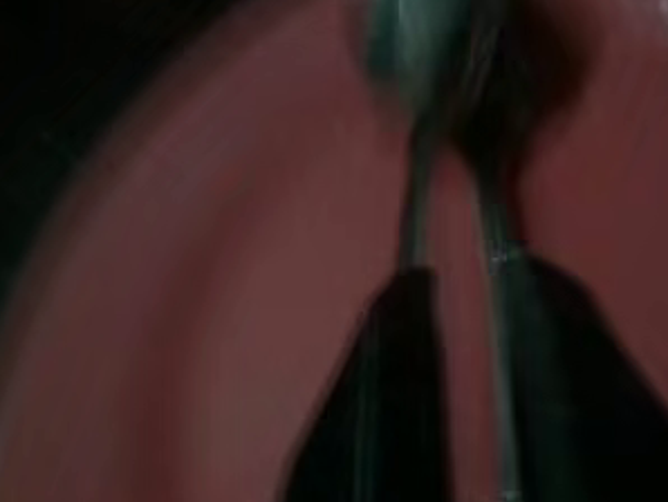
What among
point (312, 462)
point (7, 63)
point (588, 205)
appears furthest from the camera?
point (7, 63)

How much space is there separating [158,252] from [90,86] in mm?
122

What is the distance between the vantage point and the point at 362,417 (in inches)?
3.11

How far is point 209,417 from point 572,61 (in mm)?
99

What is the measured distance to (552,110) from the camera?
176 mm

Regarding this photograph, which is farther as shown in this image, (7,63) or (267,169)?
(7,63)

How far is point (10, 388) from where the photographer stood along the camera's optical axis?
178 mm

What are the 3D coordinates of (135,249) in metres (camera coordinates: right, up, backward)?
(-0.042, 0.001, -0.196)

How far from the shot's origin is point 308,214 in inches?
7.70

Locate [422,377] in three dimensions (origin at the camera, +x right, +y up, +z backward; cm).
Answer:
(0.8, -1.1, -8.3)

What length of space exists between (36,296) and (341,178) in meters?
0.067

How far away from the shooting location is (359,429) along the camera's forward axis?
78 mm

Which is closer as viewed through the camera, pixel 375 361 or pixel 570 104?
pixel 375 361

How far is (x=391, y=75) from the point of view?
16.1 centimetres

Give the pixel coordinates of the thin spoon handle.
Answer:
(418,191)

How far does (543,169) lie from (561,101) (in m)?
0.015

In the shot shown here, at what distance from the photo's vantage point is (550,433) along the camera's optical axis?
78 mm

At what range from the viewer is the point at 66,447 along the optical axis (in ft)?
0.568
